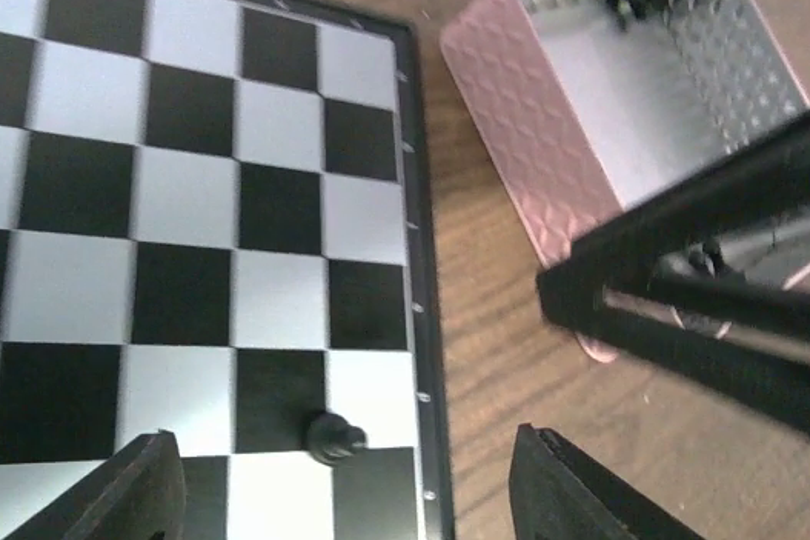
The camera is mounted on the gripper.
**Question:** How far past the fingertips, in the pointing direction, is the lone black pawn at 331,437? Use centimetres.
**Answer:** 7.1 cm

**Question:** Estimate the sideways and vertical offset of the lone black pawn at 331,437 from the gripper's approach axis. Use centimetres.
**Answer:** left 0.5 cm and down 5.9 cm

